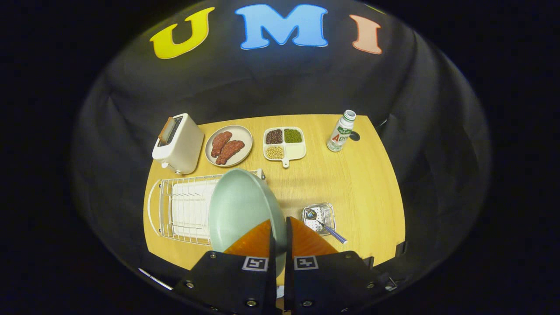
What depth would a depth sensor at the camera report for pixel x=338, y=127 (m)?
0.41

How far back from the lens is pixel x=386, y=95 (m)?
0.57

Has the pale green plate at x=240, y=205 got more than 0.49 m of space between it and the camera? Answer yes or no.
No.

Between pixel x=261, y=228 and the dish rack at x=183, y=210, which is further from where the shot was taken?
dish rack at x=183, y=210

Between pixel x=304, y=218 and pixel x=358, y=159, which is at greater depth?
pixel x=358, y=159

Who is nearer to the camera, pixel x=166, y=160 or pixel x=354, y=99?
pixel x=166, y=160

